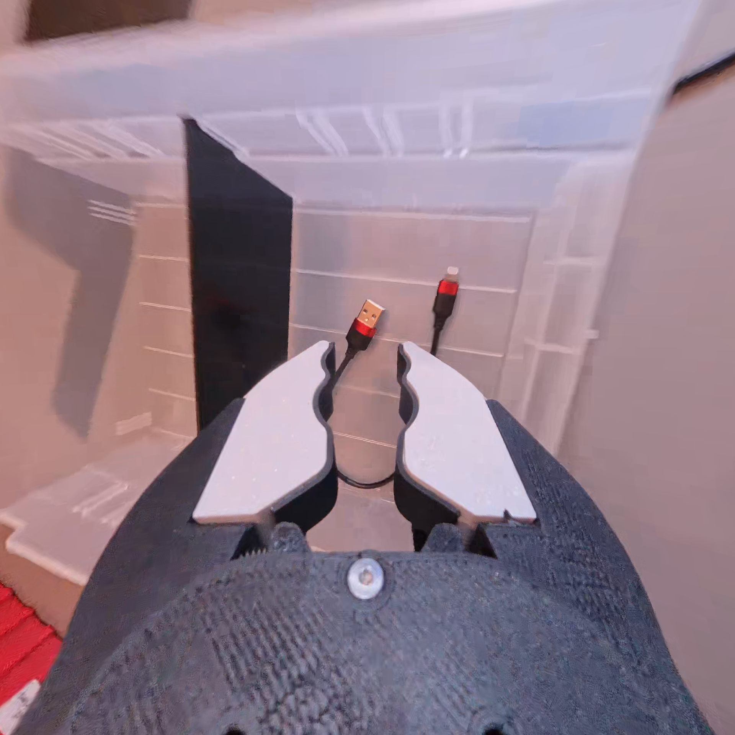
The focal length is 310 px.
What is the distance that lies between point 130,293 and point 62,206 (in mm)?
83

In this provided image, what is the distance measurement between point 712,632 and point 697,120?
0.836 feet

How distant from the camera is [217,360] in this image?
14.1 cm

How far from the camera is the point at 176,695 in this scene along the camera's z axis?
0.039 meters

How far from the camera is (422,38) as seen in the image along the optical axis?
7.0 cm

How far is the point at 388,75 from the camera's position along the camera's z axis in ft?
0.268

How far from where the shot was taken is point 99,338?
9.97 inches

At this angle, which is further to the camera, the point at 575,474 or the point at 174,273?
the point at 174,273

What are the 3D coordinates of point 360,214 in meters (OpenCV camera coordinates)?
(-0.004, -0.087, 0.175)

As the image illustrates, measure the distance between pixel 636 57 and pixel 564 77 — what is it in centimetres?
1.4

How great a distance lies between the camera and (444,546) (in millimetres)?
57

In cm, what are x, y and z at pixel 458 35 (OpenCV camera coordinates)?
(2.0, -7.3, 6.8)

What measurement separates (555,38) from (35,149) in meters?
0.230

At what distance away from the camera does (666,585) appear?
6.67 inches

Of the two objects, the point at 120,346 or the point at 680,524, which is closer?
the point at 680,524

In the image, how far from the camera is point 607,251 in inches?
4.20

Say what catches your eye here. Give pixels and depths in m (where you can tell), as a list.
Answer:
- black divider [238,278]: 0.145 m
- clear plastic bin [437,246]
- red-collared USB plug [366,322]: 0.178 m
